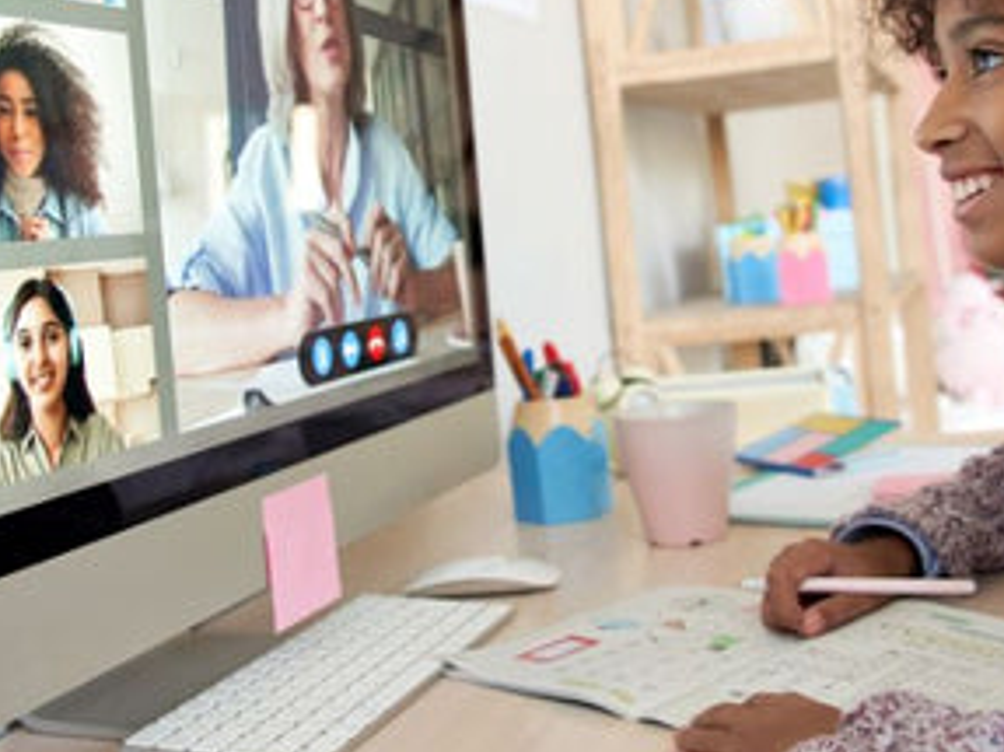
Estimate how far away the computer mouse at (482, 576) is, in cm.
83.1
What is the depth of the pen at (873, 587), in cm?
75.0
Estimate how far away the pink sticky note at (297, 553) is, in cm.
70.2
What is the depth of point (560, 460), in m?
1.022
